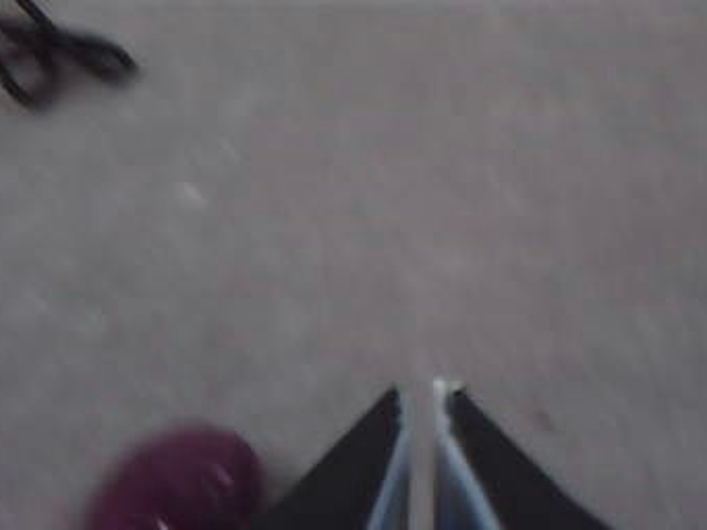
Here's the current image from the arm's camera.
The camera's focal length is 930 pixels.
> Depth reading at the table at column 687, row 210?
438mm
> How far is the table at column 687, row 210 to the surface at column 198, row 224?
234mm
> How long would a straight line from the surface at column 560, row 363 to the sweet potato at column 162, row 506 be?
165mm
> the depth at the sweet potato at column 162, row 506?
243mm
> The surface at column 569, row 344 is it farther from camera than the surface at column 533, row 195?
No
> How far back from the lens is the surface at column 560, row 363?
347mm
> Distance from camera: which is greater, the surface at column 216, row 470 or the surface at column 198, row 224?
The surface at column 198, row 224
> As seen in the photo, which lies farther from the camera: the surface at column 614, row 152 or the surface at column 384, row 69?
The surface at column 384, row 69
